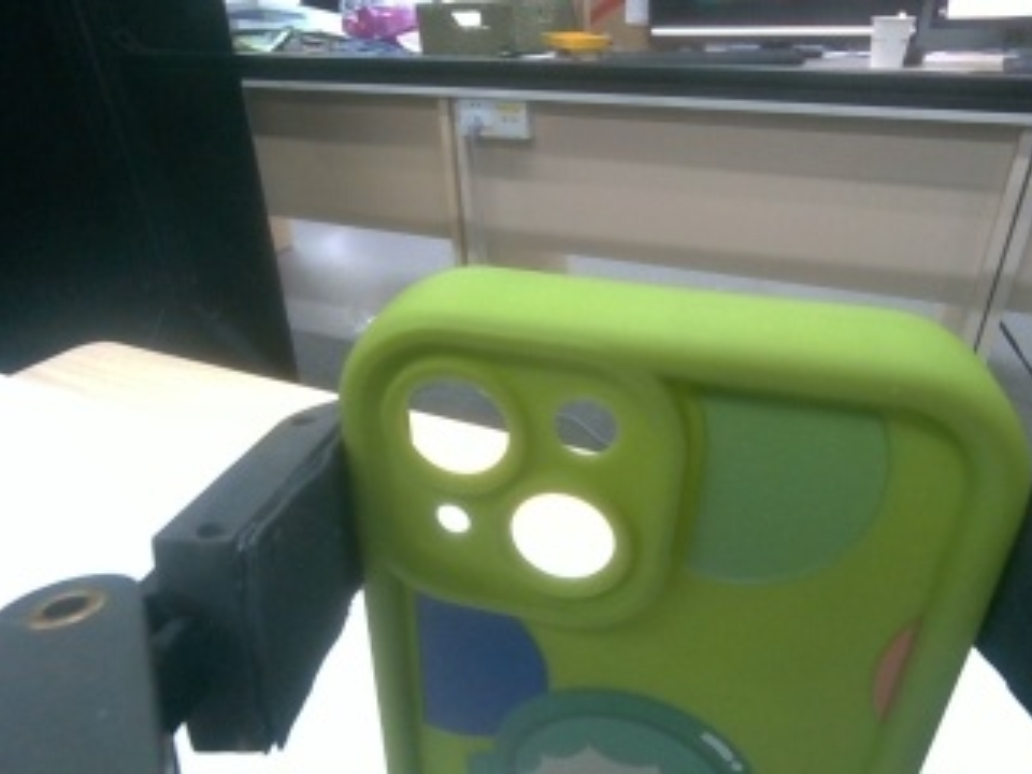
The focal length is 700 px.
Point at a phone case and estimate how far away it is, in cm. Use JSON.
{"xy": [685, 556], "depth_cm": 8.5}
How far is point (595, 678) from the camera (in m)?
0.09
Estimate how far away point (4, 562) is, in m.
0.35
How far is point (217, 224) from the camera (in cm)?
136.6
